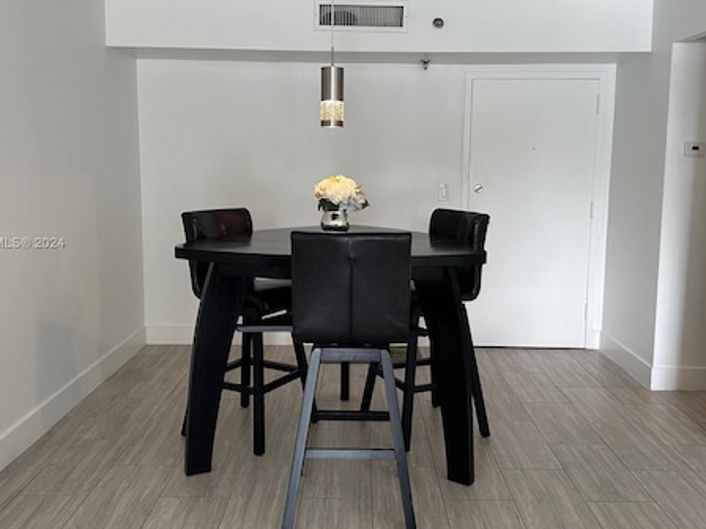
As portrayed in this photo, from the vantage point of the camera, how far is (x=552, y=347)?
4772 millimetres

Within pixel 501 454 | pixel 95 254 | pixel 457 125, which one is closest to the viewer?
pixel 501 454

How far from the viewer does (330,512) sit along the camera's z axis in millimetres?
2489

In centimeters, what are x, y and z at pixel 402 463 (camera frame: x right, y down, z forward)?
(18, 71, 235)

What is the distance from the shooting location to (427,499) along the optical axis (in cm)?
258

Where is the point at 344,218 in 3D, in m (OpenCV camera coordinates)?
(-0.04, -0.22, 3.05)

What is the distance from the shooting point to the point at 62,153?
11.1ft

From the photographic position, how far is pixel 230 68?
14.8ft

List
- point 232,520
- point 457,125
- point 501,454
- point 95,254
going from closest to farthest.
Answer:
point 232,520 < point 501,454 < point 95,254 < point 457,125

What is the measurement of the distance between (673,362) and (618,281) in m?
0.73

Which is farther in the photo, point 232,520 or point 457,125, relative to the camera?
point 457,125

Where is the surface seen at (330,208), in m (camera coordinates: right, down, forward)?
(-0.10, -0.26, 2.96)

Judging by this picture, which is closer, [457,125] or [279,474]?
[279,474]

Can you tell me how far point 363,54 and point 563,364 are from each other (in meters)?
2.48

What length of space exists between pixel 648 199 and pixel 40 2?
3513 millimetres

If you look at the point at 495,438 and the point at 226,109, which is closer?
the point at 495,438

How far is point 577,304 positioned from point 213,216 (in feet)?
9.21

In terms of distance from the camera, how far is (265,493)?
8.64 feet

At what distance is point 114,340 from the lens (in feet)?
13.7

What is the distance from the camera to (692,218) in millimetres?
3716

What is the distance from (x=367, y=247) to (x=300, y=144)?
8.34 feet

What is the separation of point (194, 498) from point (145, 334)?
7.85 ft

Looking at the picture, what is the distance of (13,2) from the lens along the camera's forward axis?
2.88 m
